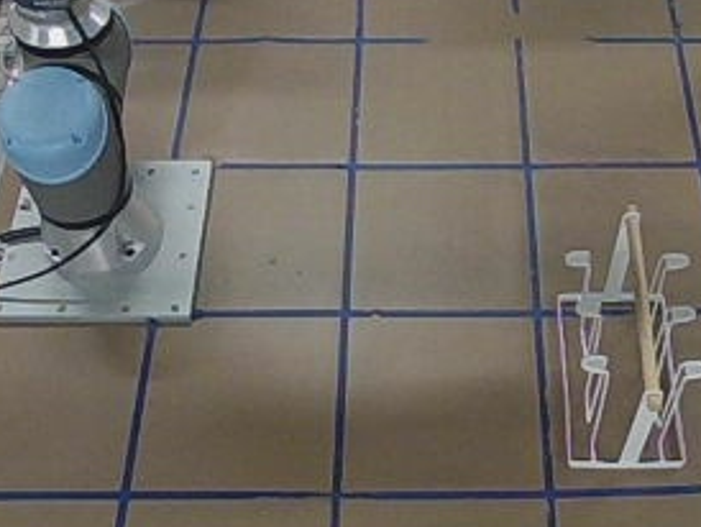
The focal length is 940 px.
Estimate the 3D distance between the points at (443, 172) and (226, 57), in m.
0.390
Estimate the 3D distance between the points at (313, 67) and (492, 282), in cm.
46.0
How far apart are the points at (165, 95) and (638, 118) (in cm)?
68.2
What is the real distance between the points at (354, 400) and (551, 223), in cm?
36.3
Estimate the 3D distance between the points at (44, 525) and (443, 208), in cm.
62.9
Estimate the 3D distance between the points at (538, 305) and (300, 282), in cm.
30.5
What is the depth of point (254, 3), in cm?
146.6
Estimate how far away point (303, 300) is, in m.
1.192
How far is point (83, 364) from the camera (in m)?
1.150
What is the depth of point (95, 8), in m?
1.075
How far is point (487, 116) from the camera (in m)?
1.349
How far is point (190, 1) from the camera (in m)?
1.469
